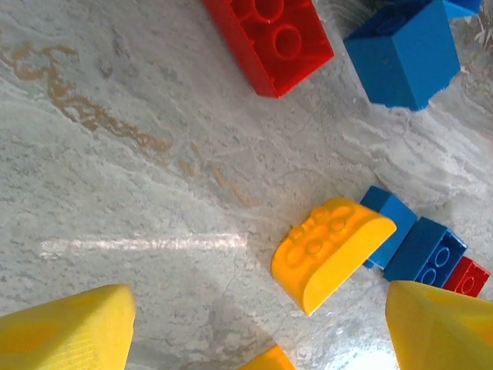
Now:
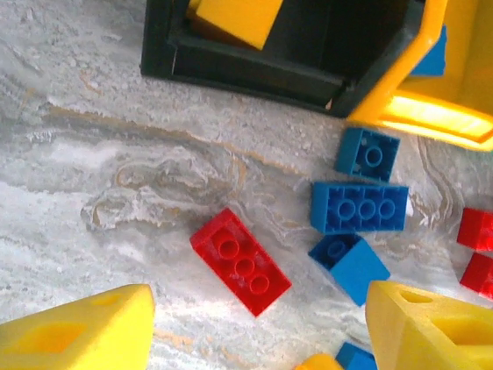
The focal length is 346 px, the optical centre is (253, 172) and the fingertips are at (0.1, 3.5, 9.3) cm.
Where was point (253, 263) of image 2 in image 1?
[281, 0]
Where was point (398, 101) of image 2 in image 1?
out of view
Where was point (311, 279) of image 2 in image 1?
[344, 83]
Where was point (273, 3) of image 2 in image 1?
out of view
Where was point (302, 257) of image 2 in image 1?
[335, 44]
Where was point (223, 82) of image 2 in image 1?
out of view
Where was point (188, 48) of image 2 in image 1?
out of view
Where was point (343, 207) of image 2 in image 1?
out of view
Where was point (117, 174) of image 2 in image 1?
out of view
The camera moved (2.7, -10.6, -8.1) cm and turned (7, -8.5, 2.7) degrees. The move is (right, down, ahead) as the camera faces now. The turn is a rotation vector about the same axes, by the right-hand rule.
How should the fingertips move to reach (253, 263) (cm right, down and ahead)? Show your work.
In image 1: (281, 0)
Lens distortion: small
Without the rotation = (281, 0) rotated by (-7, 8.5, -2.7) degrees = (324, 45)
Parallax in y = 45 - 263 = -218 px
Pixels from centre = 45 - 172 = -127 px
Depth = (focal length * move down - pixels from centre * move ahead) / parallax = (346 * (-10.6) - (-127) * (-8.1)) / (-218) = (-3667.6 - 1028.7) / (-218) = -4696.3 / (-218) = 21.5 cm
Right of the camera = (x - centre x) * depth / focal length = (253 - 253) * 21.5 / 346 = 0.0 cm
Down from the camera = (y - centre y) * depth / focal length = (263 - 172) * 21.5 / 346 = 5.7 cm
Offset = (right, down, depth) - fingertips = (0.0, 5.7, 21.5) - (0.1, 3.5, 9.3) = (-0.1, 2.2, 12.2) cm
Between the fingers? no
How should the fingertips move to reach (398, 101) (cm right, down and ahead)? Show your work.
In image 1: out of view, so can't triangulate
Estimated depth ≈ 19.9 cm
Right of the camera = (x - centre x) * depth / focal length = (398 - 253) * 19.9 / 346 = 8.3 cm
Down from the camera = (y - centre y) * depth / focal length = (101 - 172) * 19.9 / 346 = -4.1 cm
Offset = (right, down, depth) - fingertips = (8.3, -4.1, 19.9) - (0.1, 3.5, 9.3) = (8.2, -7.6, 10.6) cm
Between the fingers? no
